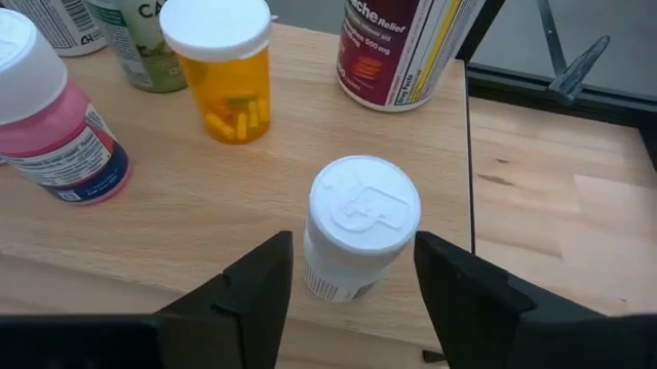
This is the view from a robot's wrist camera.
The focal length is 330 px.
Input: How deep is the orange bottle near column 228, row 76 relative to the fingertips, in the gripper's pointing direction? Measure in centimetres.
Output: roughly 5.5 centimetres
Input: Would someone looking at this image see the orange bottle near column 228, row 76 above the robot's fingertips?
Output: yes
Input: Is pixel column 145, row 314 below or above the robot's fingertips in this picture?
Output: below
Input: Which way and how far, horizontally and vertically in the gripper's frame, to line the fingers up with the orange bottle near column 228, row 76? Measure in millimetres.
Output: 53 millimetres to the left and 50 millimetres up
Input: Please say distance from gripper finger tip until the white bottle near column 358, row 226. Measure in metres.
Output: roughly 0.019 metres
